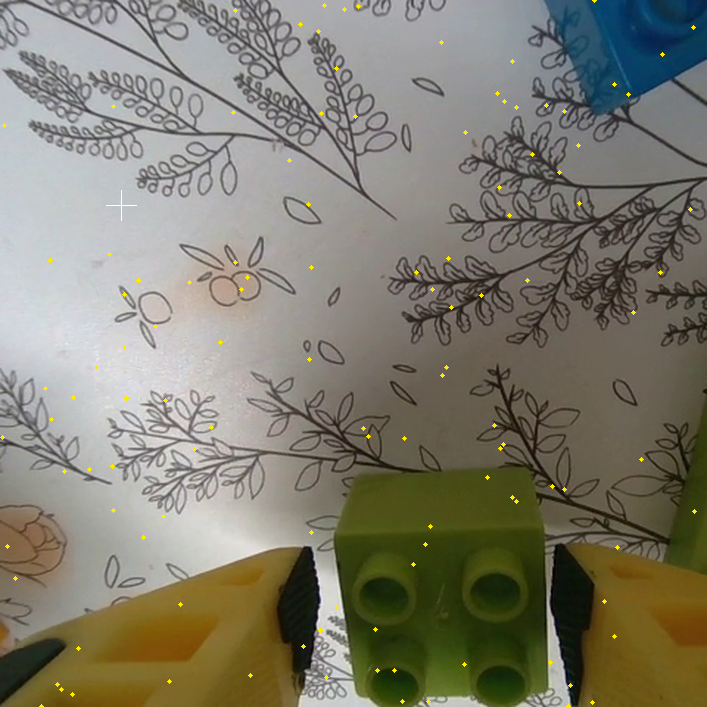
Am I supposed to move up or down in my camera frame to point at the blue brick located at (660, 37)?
Up, as the camera sees it.
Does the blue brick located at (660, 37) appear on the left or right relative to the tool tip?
Confirmed: right.
